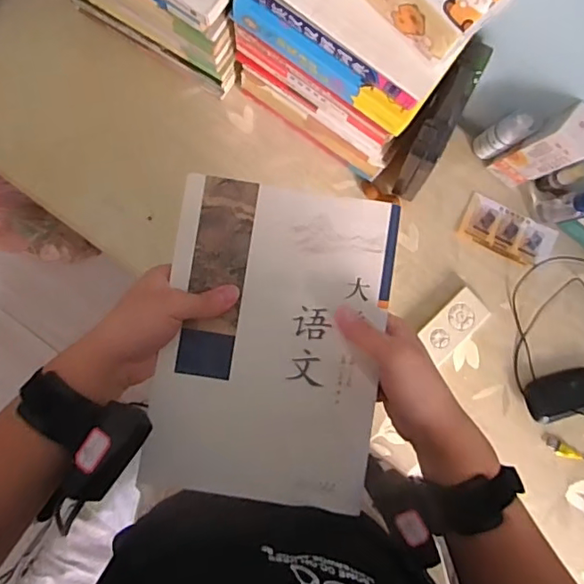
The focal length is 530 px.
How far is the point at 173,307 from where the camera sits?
0.416 meters

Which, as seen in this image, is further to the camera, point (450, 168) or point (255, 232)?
point (450, 168)

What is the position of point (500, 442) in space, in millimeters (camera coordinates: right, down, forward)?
(270, 193, 729)

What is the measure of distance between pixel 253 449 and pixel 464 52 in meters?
0.430

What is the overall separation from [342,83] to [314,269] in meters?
0.201

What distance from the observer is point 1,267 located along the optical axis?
1334 millimetres

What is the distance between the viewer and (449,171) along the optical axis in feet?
2.373

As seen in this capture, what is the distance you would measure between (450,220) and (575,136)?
19.8 centimetres

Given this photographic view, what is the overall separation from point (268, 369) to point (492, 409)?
41.1cm

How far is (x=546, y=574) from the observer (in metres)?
0.421

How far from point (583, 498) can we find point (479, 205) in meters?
0.408

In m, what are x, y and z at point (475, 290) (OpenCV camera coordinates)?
(0.247, -0.004, 0.736)

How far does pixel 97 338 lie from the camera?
400 mm

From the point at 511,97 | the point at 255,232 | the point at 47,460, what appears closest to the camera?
the point at 47,460

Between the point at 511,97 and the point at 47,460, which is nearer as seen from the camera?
the point at 47,460

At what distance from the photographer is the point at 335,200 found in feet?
1.476

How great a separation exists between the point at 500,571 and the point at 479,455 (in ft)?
0.288

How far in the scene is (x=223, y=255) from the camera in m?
0.445

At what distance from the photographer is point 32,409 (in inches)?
14.92

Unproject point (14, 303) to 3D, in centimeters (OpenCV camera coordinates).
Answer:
(-70.5, 2.7, 133.5)

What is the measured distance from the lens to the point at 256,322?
0.448 m

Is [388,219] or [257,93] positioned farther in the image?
[257,93]

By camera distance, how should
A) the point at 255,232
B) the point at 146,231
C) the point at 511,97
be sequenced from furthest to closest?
the point at 146,231 > the point at 511,97 > the point at 255,232
